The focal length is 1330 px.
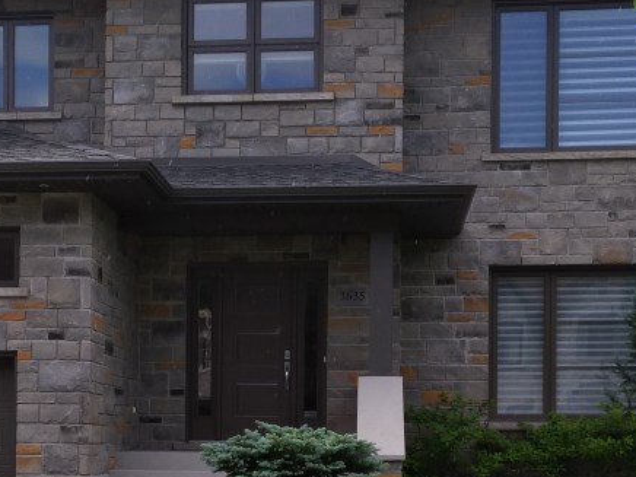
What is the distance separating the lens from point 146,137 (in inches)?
562

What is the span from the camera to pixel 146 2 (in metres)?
14.4

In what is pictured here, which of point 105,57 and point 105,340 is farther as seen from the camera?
point 105,57

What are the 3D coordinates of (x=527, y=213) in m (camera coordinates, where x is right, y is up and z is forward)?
(2.27, 0.27, 14.61)

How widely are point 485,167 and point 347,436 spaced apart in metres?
5.25

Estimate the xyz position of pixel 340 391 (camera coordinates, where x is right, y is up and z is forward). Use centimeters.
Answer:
(23, -159, 1381)

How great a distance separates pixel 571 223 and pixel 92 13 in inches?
229

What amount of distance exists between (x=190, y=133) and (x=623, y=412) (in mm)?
5427

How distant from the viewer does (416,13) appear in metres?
15.0

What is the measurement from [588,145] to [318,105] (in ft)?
9.99

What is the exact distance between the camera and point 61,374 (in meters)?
11.6

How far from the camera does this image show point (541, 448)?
13.9 meters

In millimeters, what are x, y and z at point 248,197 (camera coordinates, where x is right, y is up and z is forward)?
(-641, 378, 12288)

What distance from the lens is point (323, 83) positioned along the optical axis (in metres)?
14.3

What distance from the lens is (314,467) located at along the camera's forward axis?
32.8ft

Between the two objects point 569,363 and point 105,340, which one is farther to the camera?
point 569,363

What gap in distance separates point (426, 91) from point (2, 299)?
5.50m

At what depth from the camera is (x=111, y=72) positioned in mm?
14327

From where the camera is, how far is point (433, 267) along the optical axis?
14631 mm

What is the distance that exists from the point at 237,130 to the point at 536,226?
3.41 metres
